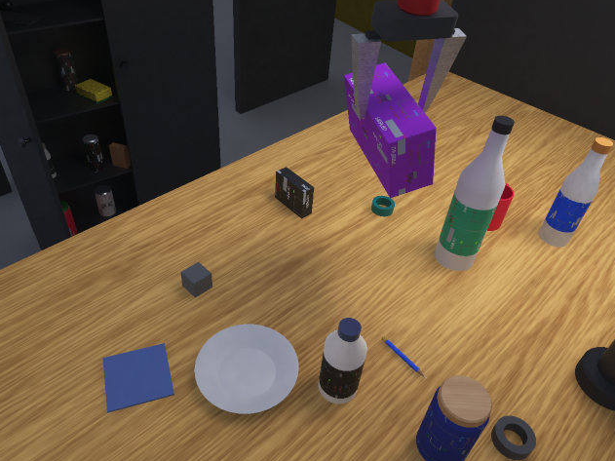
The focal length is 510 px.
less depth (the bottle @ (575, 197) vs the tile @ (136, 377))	the tile
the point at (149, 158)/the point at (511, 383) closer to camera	the point at (511, 383)
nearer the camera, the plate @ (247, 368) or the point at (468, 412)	the point at (468, 412)
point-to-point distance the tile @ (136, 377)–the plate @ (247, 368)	16.2 cm
